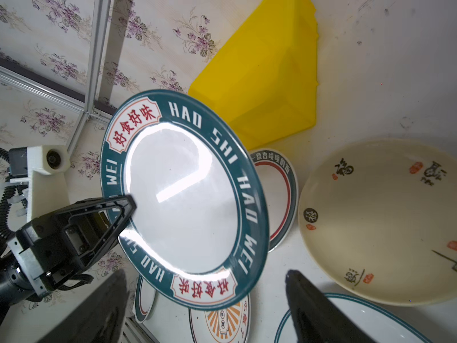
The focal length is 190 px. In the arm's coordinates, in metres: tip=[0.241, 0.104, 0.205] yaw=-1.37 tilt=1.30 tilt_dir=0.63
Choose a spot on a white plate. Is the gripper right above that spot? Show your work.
White plate: pixel (386, 329)
Spot straight below the gripper: (365, 292)
Gap right in the picture ~ 0.003 m
Gap up in the picture ~ -0.025 m
Picture right, in the arm's axes = (cos(yaw), sin(yaw)) = (cos(-1.37), sin(-1.37)) = (0.199, -0.980)
Picture up, in the arm's axes = (-sin(yaw), cos(yaw)) = (0.980, 0.199)
Move = gap right * picture right + gap up * picture up = 0.003 * (0.199, -0.980) + (-0.025) * (0.980, 0.199) = (-0.024, -0.008) m
Goal = tip + move = (0.241, 0.104) + (-0.024, -0.008) = (0.217, 0.096) m
Distance to move = sqrt((-0.024)**2 + (-0.008)**2) = 0.025 m
Lined up (within 0.02 m)? 0.025 >= 0.02, so no
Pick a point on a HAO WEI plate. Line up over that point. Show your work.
HAO WEI plate: pixel (175, 159)
Spot straight below the gripper: (365, 292)
Gap right in the picture ~ -0.027 m
Gap up in the picture ~ 0.084 m
Picture right, in the arm's axes = (cos(yaw), sin(yaw)) = (cos(-1.37), sin(-1.37)) = (0.199, -0.980)
Picture up, in the arm's axes = (-sin(yaw), cos(yaw)) = (0.980, 0.199)
Move = gap right * picture right + gap up * picture up = -0.027 * (0.199, -0.980) + 0.084 * (0.980, 0.199) = (0.077, 0.043) m
Goal = tip + move = (0.241, 0.104) + (0.077, 0.043) = (0.318, 0.147) m
Distance to move = sqrt(0.077**2 + 0.043**2) = 0.088 m
Lined up before the move (within 0.02 m)? 0.088 >= 0.02, so no
